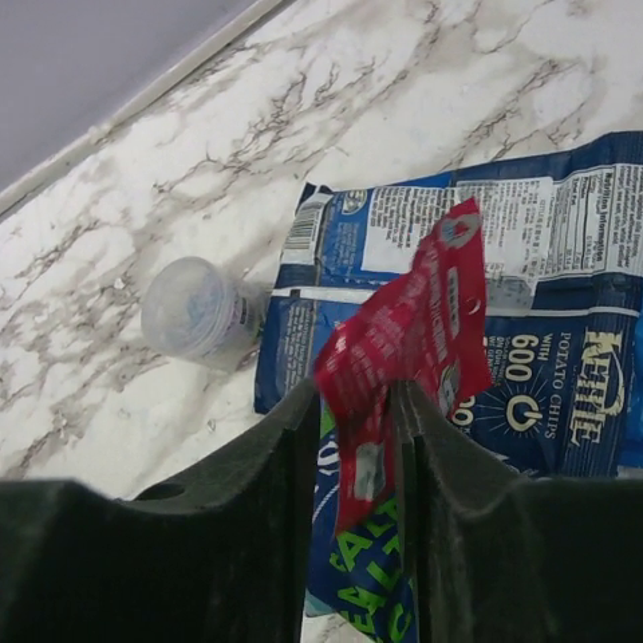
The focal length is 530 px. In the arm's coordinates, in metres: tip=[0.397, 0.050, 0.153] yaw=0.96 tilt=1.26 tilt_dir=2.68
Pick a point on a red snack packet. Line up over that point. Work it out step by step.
Red snack packet: pixel (418, 328)
Going straight down, the gripper lands at: (356, 388)
Error right in the picture ≈ 0.014 m
Error up in the picture ≈ 0.020 m
Picture right, in the arm's axes = (cos(yaw), sin(yaw)) = (cos(0.96), sin(0.96)) = (0.574, 0.819)
Picture up, in the arm's axes = (-sin(yaw), cos(yaw)) = (-0.819, 0.574)
Move = error right · picture right + error up · picture up = 0.014 · (0.574, 0.819) + 0.020 · (-0.819, 0.574) = (-0.008, 0.023) m
Goal = tip + move = (0.397, 0.050) + (-0.008, 0.023) = (0.389, 0.073) m
Distance to move = √((-0.008)² + 0.023²) = 0.024 m
Lined up to begin with (within 0.02 m)? 0.024 ≥ 0.02, so no
